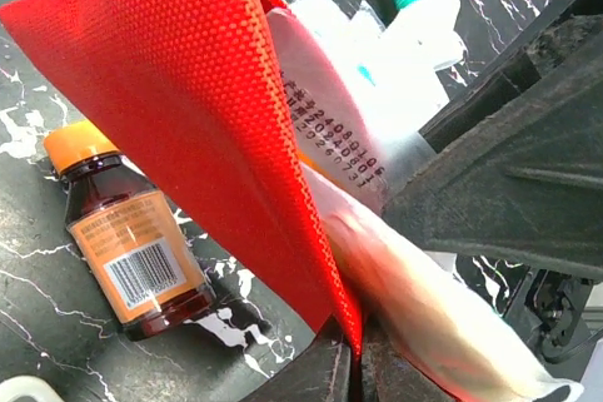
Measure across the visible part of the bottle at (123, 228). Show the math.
Actual size ≈ 9.7 cm
Edges: (71, 125), (173, 326)
Apparent size = √((173 - 71)² + (326 - 125)²) = 225 px
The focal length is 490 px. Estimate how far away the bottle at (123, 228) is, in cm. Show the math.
Distance from the camera = focal length · actual size / apparent size = 490 · 9.7 / 225 = 21.1 cm
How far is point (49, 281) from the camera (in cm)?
22.8
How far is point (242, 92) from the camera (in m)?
0.084
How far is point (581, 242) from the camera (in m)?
0.123
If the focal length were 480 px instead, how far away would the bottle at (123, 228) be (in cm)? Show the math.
Distance from the camera = focal length · actual size / apparent size = 480 · 9.7 / 225 = 20.7 cm
